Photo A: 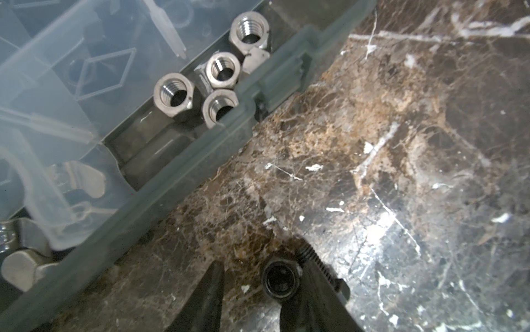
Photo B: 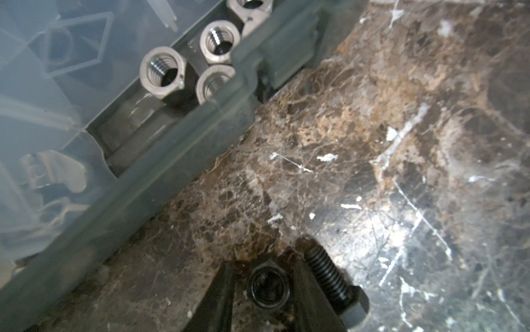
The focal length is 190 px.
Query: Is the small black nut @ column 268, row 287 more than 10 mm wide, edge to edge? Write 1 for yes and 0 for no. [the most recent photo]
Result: 1
